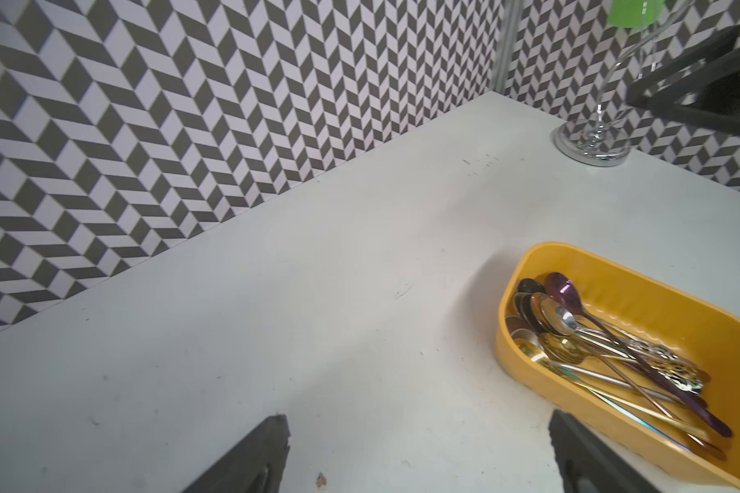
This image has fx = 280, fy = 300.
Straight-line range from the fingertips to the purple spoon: 30.7 cm.
